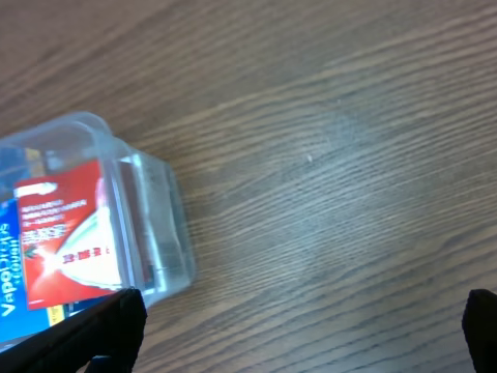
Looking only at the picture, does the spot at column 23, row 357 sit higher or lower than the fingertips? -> lower
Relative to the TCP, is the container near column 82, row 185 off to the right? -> no
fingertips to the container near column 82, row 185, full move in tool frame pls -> 0.145 m to the left, 0.021 m down, 0.129 m forward
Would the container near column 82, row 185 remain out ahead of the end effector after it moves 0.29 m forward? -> no
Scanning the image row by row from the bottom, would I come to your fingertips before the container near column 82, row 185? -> yes
